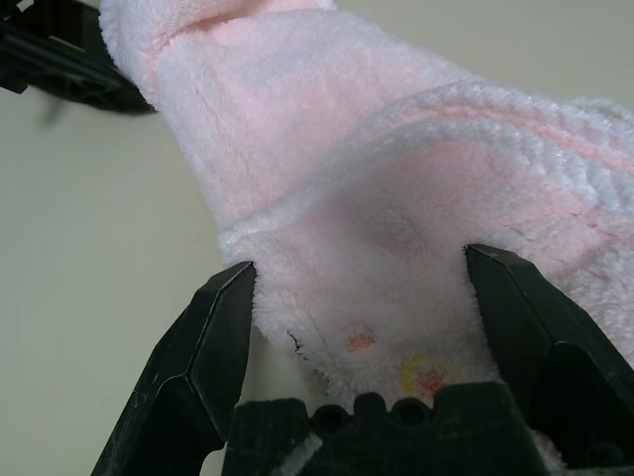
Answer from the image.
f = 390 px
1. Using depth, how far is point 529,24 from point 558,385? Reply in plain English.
About 164 mm.
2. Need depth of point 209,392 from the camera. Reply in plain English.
Somewhere near 81 mm.
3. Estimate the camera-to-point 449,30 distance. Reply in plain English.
It's 179 mm away.
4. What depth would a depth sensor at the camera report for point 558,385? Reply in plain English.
Roughly 77 mm from the viewpoint.
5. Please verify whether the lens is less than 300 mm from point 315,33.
yes
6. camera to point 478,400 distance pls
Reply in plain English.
The depth is 61 mm.
